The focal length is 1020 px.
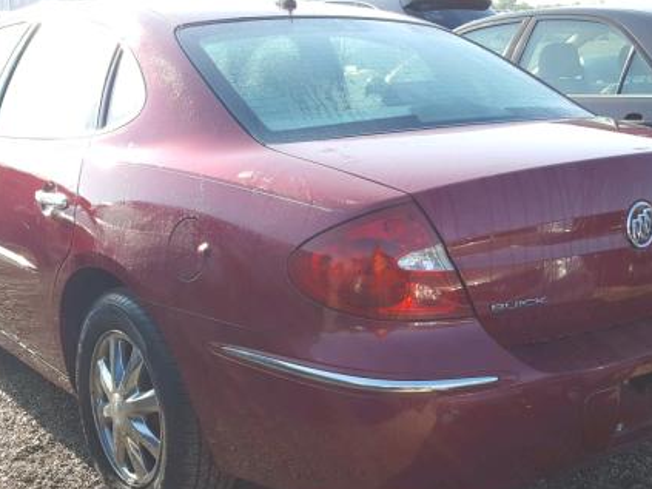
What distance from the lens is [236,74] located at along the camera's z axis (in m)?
2.97

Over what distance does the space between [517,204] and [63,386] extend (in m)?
1.74

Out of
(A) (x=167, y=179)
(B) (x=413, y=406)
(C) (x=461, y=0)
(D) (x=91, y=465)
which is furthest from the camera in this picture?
(C) (x=461, y=0)

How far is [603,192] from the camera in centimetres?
247

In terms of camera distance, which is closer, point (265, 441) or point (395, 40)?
point (265, 441)

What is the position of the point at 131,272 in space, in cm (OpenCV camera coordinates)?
(-52, 7, 275)

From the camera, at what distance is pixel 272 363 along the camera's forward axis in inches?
93.2

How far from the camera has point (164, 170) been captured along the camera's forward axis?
2.76 m

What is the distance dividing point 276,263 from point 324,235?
0.14 meters

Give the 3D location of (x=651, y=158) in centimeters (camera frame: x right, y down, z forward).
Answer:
(83, -22, 262)

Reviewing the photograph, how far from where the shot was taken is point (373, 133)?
2797mm

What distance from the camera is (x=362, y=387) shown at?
223cm

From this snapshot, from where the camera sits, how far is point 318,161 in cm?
250

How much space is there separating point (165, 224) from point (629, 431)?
4.18 feet

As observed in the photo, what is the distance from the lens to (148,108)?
9.80ft

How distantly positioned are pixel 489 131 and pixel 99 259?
1.15m

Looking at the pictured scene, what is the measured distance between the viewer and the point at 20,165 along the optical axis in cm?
340

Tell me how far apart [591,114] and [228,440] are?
63.1 inches

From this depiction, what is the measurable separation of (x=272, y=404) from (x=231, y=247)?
1.26ft

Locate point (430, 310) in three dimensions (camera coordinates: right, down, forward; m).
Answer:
(0.23, 0.15, 2.27)

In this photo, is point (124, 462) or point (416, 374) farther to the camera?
point (124, 462)

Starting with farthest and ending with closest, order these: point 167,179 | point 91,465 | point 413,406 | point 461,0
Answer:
1. point 461,0
2. point 91,465
3. point 167,179
4. point 413,406
